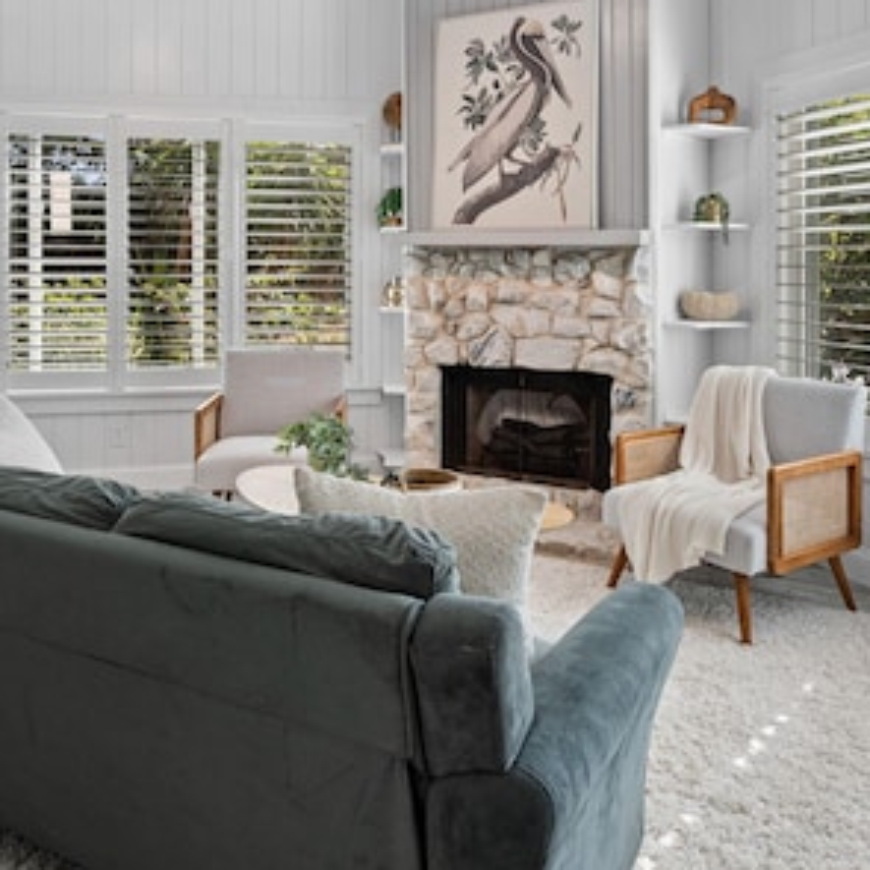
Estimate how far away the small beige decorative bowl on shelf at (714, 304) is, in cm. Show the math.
Edges: (678, 304), (742, 307)
True size ≈ 30.8 cm
Apparent size = √((742 − 678)² + (307 − 304)²) = 64 px
Focal length ≈ 1030 px
Depth = focal length × true size / apparent size = 1030 × 30.8 / 64 = 495.7 cm
